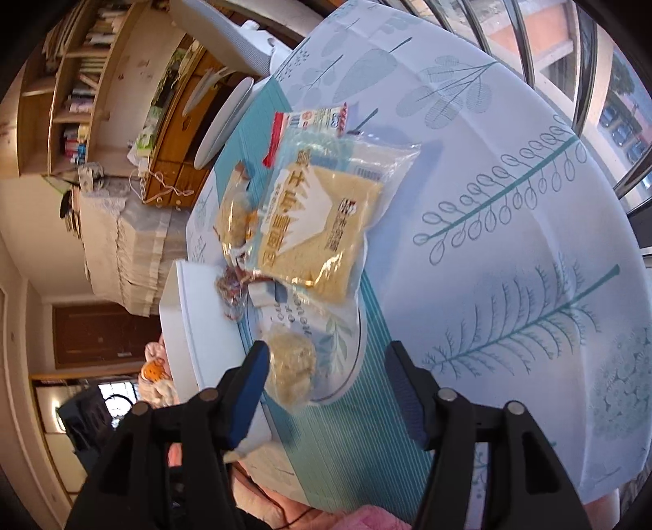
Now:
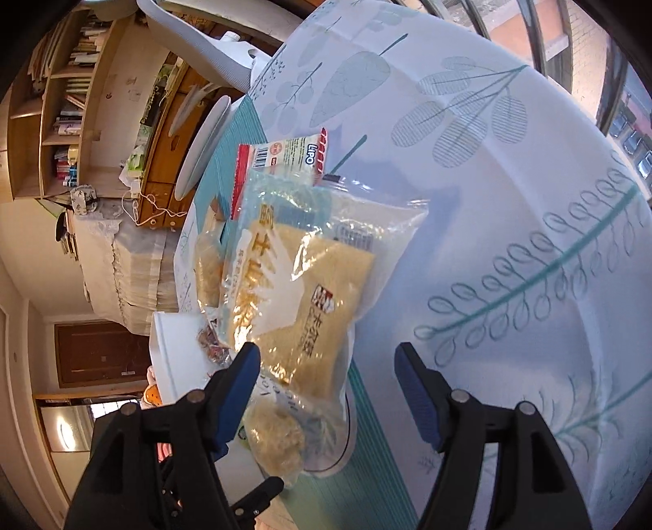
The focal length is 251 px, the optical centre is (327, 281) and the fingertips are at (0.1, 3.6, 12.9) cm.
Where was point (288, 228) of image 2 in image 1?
[318, 167]
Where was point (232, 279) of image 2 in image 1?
[268, 208]
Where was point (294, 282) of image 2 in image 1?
[323, 201]
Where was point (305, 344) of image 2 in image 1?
[331, 243]
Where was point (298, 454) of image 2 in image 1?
[309, 380]
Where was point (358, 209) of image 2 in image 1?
[372, 152]
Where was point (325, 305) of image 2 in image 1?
[349, 210]
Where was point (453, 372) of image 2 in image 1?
[444, 266]
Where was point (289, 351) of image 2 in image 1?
[316, 254]
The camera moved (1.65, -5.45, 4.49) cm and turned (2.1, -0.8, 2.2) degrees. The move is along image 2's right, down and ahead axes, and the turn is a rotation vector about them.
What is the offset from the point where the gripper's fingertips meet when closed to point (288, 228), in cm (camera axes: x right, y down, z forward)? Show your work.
In image 1: (318, 167)
Lens distortion: too large to triangulate
Depth by eye ≈ 14.0 cm
Right of the camera = (x - centre x) · depth / focal length = (288 - 327) · 14.0 / 251 = -2.2 cm
Down from the camera = (y - centre y) · depth / focal length = (228 - 281) · 14.0 / 251 = -3.0 cm
Offset = (right, down, depth) - fingertips = (-2.2, -3.0, 14.0) - (0.1, 3.6, 12.9) = (-2.3, -6.6, 1.1) cm
Between the fingers? no
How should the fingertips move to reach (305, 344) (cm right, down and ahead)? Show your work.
In image 1: (331, 243)
Lens distortion: small
Corrected for the turn = (331, 243) rotated by (-2.1, 0.8, -2.2) degrees = (333, 252)
Parallax in y = 252 - 344 = -92 px
Pixels from centre = 252 - 281 = -29 px
Depth = (focal length · move down - pixels from centre · move ahead) / parallax = (251 · (-5.45) - (-29) · 4.49) / (-92) = (-1367.95 - (-130.21)) / (-92) = -1237.74 / (-92) = 13.5 cm
Right of the camera = (x - centre x) · depth / focal length = (305 - 327) · 13.5 / 251 = -1.2 cm
Down from the camera = (y - centre y) · depth / focal length = (344 - 281) · 13.5 / 251 = 3.4 cm
Offset = (right, down, depth) - fingertips = (-1.2, 3.4, 13.5) - (0.1, 3.6, 12.9) = (-1.3, -0.2, 0.6) cm
Between the fingers? maybe
